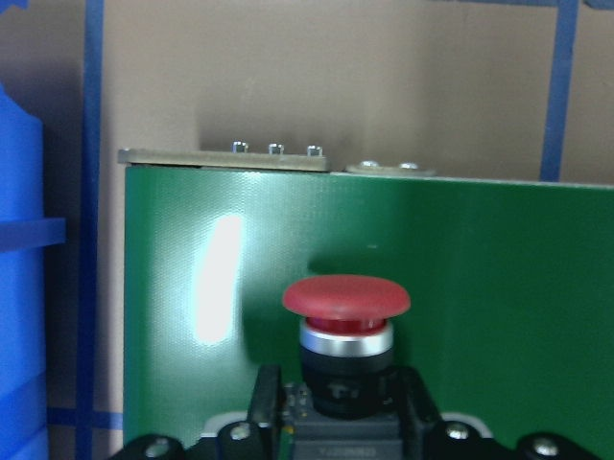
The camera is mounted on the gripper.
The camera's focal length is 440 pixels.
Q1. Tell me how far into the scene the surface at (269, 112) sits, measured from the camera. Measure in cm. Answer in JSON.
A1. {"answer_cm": 23}

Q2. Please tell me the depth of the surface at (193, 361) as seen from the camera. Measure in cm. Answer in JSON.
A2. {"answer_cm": 17}

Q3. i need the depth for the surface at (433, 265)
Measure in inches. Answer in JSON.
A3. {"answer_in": 7}

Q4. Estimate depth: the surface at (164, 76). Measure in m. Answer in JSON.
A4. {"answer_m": 0.23}

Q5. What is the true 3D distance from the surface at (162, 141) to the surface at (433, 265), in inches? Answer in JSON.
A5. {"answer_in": 6}

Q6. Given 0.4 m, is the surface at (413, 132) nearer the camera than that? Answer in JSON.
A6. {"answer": true}

